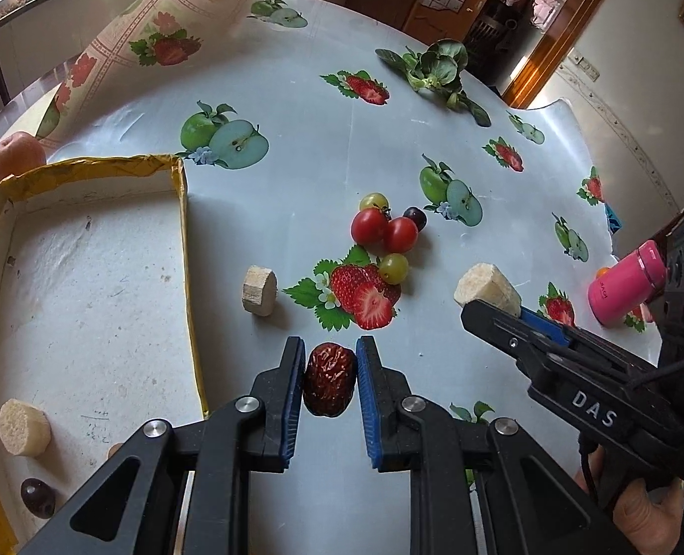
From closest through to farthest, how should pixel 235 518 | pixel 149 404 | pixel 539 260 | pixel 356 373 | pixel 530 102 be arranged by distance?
pixel 235 518 → pixel 356 373 → pixel 149 404 → pixel 539 260 → pixel 530 102

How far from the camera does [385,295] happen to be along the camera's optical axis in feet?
0.81

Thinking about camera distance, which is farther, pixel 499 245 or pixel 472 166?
pixel 472 166

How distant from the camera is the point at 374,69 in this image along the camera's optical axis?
0.36 metres

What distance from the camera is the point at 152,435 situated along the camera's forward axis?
0.202ft

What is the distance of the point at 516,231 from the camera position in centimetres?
34.5

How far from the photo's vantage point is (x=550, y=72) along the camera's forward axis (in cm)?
131.4

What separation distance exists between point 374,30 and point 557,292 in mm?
480

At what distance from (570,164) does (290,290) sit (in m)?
0.60

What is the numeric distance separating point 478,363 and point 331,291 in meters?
0.14

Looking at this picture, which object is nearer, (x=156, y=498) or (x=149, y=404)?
(x=156, y=498)

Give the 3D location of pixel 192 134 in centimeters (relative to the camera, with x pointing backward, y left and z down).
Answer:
(-25.1, 14.5, -13.9)

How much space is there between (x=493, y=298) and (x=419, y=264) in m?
0.10

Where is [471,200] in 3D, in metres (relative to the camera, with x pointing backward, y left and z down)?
(-0.338, -0.155, -0.091)

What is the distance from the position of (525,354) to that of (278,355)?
0.493 feet

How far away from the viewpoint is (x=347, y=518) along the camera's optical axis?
6.06 inches

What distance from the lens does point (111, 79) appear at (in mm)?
222

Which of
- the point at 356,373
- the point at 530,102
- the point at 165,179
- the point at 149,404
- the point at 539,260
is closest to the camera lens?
the point at 356,373

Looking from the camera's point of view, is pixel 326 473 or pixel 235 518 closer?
pixel 235 518

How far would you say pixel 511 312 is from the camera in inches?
7.01

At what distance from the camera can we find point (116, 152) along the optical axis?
0.22 metres

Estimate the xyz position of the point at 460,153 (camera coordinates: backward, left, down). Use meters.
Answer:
(-0.366, -0.160, -0.164)

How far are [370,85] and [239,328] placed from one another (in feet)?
1.10
